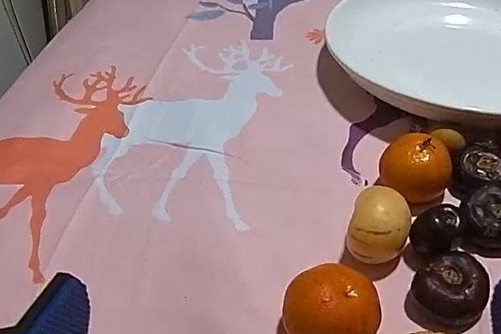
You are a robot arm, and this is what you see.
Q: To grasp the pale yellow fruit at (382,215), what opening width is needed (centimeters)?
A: 3.2 cm
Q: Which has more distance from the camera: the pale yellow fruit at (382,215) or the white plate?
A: the white plate
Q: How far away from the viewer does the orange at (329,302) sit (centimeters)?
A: 21.2 cm
